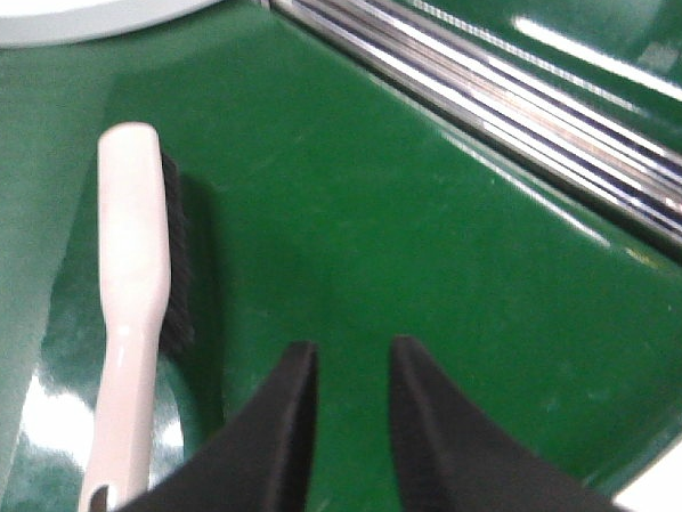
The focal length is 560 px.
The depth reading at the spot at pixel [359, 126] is forty-three centimetres.
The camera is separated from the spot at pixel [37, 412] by thirty-three centimetres.
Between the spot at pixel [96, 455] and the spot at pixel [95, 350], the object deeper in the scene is the spot at pixel [95, 350].
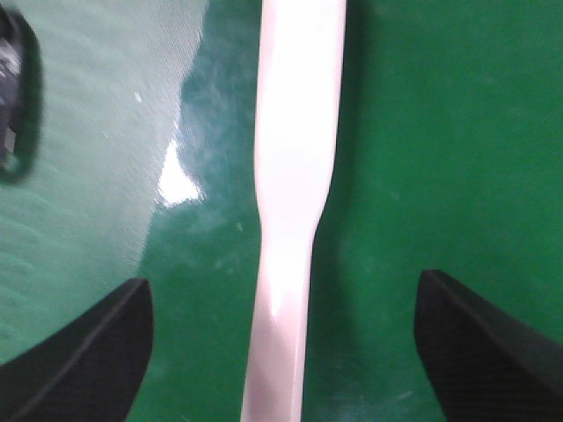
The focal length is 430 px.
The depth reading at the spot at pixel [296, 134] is twenty-one centimetres.
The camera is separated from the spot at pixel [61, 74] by twenty-six centimetres.
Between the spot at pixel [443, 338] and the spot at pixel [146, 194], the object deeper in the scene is the spot at pixel [146, 194].
